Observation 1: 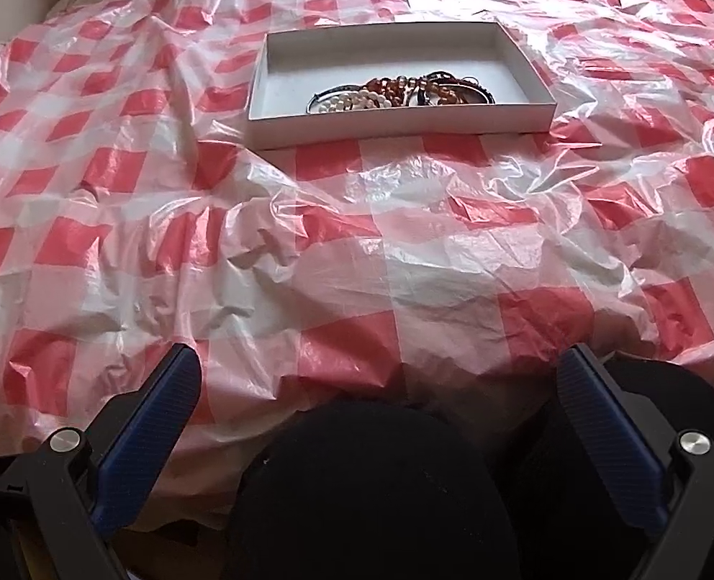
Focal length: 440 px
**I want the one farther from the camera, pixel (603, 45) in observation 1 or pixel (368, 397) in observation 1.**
Pixel (603, 45) in observation 1

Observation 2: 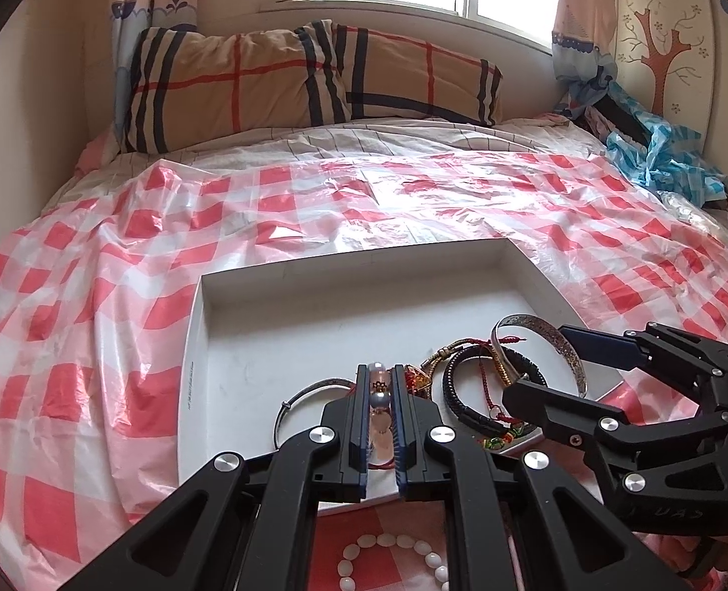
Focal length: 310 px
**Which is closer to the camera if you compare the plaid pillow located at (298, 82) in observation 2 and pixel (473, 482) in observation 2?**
Pixel (473, 482) in observation 2

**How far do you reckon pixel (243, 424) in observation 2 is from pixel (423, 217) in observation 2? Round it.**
Around 31cm

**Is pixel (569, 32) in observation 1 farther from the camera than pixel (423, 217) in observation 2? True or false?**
True

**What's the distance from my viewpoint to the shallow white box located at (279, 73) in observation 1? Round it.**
Around 46cm

